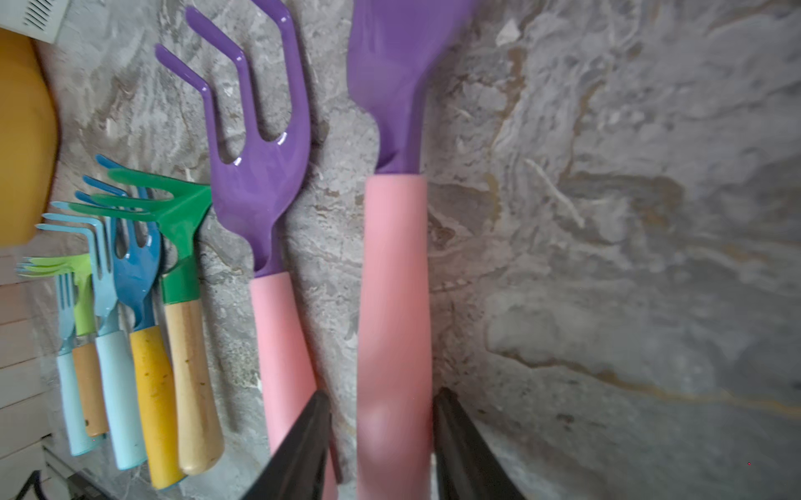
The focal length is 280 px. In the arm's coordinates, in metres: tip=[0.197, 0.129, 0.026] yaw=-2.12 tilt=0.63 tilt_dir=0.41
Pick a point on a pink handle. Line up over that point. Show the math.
Pink handle: at (393, 386)
Where the gripper would land: (386, 405)
Offset right in the image ≈ 0.008 m
Offset up in the image ≈ 0.014 m
Image right, in the arm's axes = (cos(yaw), sin(yaw)) = (cos(-2.12), sin(-2.12)) = (-0.522, -0.853)
Image up, in the arm's axes = (-sin(yaw), cos(yaw)) = (0.853, -0.522)
Move = offset right × image right + offset up × image up = 0.008 × (-0.522, -0.853) + 0.014 × (0.853, -0.522) = (0.008, -0.014) m
Goal = tip + move = (0.197, 0.129) + (0.008, -0.014) = (0.205, 0.115) m
Distance to move = √(0.008² + (-0.014)²) = 0.016 m
Already lined up (within 0.02 m)? 0.016 < 0.02, so yes
